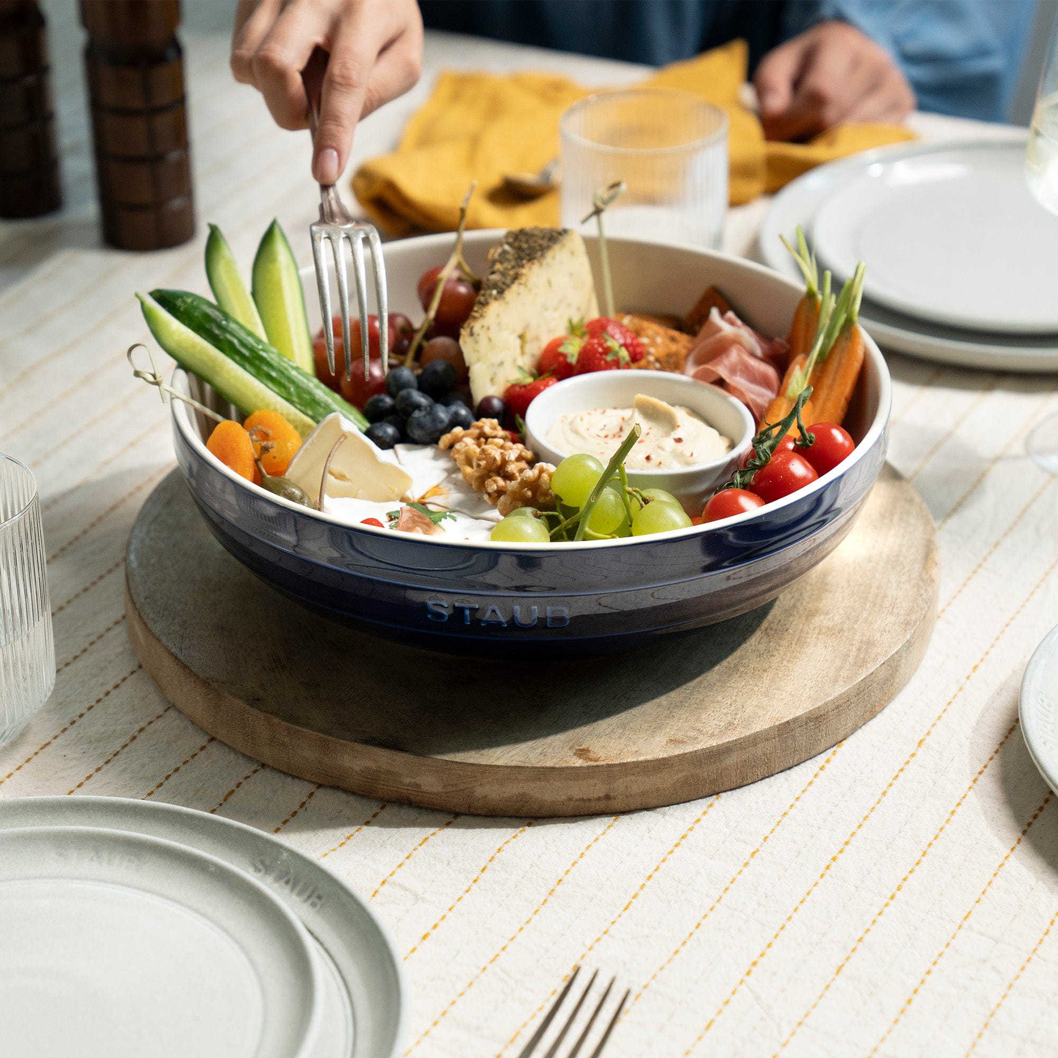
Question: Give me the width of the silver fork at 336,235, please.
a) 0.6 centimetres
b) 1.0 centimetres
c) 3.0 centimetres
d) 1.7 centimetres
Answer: c

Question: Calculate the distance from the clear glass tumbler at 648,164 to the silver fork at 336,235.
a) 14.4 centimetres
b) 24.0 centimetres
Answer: b

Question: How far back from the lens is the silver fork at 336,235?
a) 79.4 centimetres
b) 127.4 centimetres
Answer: a

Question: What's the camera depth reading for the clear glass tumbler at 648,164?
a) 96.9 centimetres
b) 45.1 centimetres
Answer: a

